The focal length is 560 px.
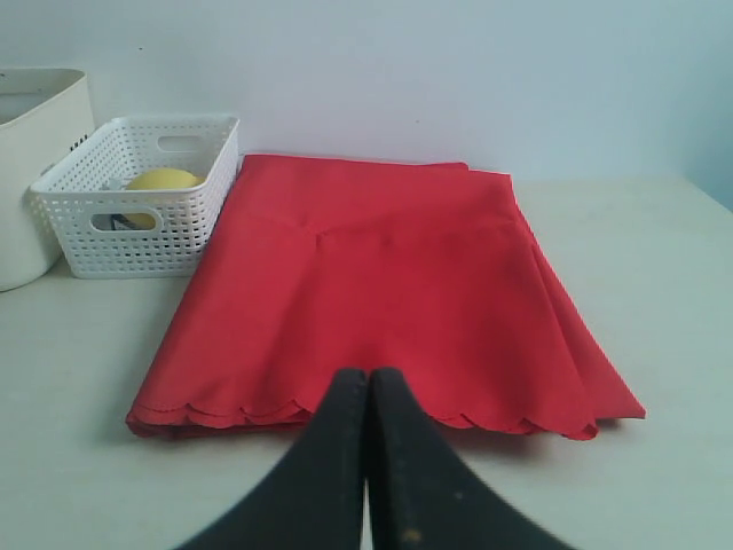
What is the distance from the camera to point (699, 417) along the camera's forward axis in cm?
36.6

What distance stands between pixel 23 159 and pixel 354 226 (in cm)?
29.0

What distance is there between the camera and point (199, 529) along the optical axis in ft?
0.976

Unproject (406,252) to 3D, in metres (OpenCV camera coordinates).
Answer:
(0.039, 0.001, 0.526)

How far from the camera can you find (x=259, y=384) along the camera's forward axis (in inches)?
14.76

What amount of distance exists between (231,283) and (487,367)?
0.208 meters

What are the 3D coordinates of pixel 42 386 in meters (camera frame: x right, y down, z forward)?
(-0.220, 0.092, 0.390)

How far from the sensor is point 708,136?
66.9cm

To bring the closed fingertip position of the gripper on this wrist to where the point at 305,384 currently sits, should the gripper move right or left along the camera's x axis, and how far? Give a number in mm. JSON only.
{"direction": "left", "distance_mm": 41}

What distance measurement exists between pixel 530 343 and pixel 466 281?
0.313 feet

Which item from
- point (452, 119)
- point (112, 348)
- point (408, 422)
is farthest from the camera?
point (452, 119)

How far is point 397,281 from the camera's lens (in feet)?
1.591

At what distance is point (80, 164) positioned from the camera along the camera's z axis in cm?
54.9

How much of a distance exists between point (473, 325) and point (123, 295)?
0.977ft

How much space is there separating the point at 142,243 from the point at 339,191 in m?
0.208

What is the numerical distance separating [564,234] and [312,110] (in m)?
0.305

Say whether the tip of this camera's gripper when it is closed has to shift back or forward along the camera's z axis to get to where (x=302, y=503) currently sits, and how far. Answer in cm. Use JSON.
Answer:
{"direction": "back", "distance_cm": 5.0}

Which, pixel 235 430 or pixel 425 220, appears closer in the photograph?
pixel 235 430

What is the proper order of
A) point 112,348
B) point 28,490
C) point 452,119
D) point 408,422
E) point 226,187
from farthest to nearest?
point 452,119 → point 226,187 → point 112,348 → point 28,490 → point 408,422

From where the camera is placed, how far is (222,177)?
1.809ft

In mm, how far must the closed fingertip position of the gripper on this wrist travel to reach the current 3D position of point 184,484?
246

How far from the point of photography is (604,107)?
646mm

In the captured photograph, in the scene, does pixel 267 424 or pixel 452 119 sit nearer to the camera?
pixel 267 424

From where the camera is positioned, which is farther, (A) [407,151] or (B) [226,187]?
(A) [407,151]

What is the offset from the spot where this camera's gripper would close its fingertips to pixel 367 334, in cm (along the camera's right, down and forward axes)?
(0.1, 2.8, 30.2)

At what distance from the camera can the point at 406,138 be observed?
661mm

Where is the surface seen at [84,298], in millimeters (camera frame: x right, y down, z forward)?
(-238, 40, 485)
